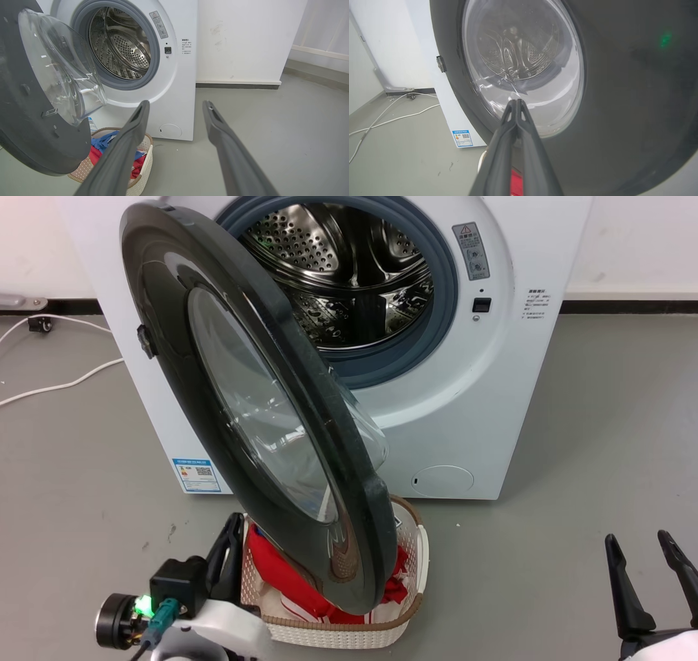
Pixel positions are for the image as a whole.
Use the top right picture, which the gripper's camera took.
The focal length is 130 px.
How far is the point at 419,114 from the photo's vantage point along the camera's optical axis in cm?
88.4

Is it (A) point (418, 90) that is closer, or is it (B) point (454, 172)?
(B) point (454, 172)

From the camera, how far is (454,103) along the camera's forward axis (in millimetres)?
491

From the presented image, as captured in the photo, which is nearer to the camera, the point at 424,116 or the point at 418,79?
the point at 424,116

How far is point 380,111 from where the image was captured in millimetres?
904

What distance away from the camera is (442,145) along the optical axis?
67.7cm

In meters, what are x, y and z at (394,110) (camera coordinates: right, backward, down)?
(-0.898, -0.920, 0.110)

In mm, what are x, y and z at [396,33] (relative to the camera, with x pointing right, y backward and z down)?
(-800, -827, -395)

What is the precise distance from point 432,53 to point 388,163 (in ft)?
1.977

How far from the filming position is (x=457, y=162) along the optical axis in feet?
1.955

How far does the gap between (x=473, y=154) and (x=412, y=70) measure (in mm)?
819

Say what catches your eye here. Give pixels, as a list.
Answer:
- washing machine door (523,54)

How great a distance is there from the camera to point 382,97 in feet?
3.258

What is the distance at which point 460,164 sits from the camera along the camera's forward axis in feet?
1.925

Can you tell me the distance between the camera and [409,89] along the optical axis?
1034 mm

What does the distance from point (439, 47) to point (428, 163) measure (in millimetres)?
538

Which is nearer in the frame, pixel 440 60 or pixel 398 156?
pixel 440 60

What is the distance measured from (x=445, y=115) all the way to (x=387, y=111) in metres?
0.755
